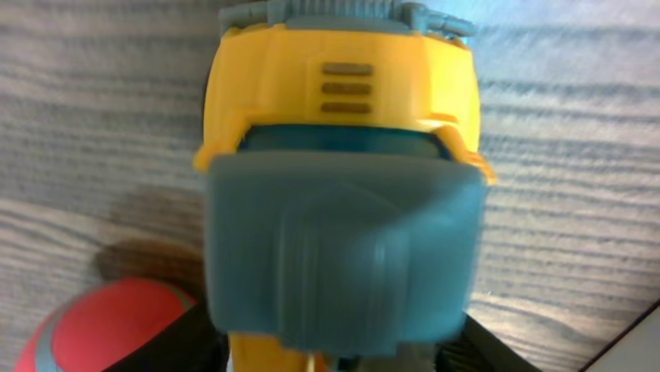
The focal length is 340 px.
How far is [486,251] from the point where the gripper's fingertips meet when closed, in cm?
6.7

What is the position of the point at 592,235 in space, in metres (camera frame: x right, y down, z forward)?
(0.095, 0.017, 0.121)

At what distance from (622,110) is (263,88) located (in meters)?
0.11

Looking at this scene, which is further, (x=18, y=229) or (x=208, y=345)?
(x=18, y=229)

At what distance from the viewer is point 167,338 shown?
0.07m

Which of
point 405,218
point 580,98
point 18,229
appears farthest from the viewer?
point 18,229

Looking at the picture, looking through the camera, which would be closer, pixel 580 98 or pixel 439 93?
pixel 439 93

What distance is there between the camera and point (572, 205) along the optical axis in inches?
4.57

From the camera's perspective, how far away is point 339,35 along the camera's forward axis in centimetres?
6.3

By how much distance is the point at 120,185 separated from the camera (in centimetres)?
11.8

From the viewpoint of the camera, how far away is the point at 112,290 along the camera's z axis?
0.11 meters

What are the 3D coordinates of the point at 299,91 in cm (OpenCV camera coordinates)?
(-0.6, -1.8, 6.4)

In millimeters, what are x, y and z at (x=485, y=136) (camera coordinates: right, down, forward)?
(49, -16, 106)

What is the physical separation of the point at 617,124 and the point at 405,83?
8.5 centimetres

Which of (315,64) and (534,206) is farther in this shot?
(534,206)

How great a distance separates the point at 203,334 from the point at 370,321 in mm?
38

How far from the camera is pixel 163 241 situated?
128mm

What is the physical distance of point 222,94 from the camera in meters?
0.07

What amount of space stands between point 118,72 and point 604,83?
0.15 meters

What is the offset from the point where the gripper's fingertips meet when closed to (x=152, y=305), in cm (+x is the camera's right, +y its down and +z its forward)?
(-5.8, 0.5, 1.4)

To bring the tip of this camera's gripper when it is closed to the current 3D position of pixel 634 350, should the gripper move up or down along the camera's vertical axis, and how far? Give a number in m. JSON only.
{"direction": "down", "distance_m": 0.033}

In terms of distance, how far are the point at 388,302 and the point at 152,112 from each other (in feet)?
0.31

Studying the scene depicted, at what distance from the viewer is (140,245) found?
129 mm

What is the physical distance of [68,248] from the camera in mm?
131

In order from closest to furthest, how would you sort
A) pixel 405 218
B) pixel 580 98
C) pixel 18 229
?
pixel 405 218, pixel 580 98, pixel 18 229

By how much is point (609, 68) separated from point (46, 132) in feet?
0.58

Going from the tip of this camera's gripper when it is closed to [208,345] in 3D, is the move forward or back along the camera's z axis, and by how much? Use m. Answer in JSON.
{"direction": "back", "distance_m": 0.020}
